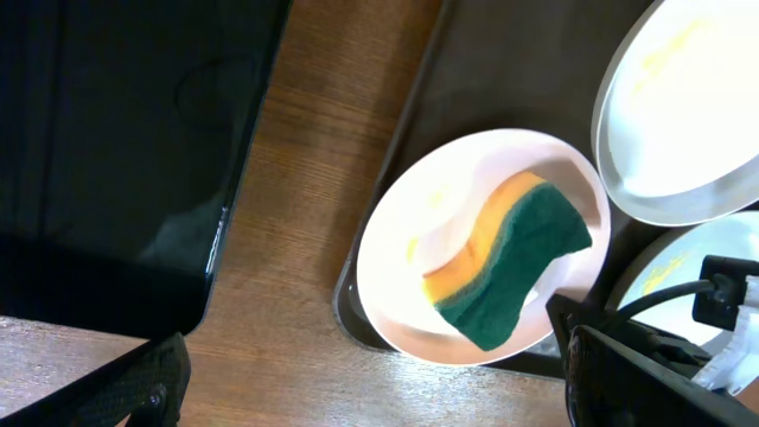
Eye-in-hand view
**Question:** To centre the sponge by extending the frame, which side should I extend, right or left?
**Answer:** right

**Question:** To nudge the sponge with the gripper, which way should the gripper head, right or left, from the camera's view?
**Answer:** right

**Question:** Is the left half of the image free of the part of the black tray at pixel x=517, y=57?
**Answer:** yes

